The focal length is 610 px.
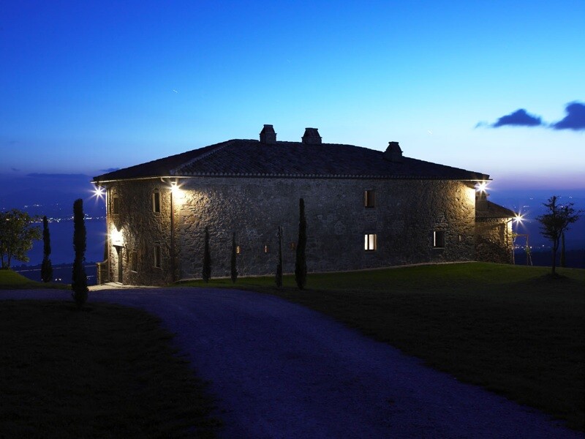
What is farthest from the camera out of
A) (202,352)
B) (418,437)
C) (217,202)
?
(217,202)

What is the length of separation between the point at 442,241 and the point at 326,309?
72.7 feet

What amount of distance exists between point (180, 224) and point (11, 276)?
9.80m

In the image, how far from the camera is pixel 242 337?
13195mm

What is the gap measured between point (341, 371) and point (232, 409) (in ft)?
8.35

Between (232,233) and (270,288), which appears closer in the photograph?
(270,288)

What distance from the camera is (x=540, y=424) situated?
8.03 metres

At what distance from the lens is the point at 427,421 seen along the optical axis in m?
8.03

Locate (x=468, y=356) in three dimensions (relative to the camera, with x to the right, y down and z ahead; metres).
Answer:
(3.30, 2.57, 11.52)

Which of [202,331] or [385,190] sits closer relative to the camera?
[202,331]

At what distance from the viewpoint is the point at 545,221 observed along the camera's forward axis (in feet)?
104

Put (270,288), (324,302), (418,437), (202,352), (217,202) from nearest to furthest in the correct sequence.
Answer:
(418,437)
(202,352)
(324,302)
(270,288)
(217,202)

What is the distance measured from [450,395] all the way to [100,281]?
108ft

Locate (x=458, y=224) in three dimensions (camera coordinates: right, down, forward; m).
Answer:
(10.22, 0.29, 37.94)

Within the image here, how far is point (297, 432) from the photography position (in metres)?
7.62

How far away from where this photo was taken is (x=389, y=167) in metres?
36.6

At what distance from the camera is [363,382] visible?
386 inches

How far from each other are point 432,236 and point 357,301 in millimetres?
19435

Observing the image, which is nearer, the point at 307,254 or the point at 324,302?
the point at 324,302

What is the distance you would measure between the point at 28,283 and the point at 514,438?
2518 centimetres

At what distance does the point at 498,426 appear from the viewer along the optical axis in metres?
7.89

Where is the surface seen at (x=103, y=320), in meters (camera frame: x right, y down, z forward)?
(-4.82, 2.58, 15.67)

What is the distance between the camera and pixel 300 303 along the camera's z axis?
18.4 metres
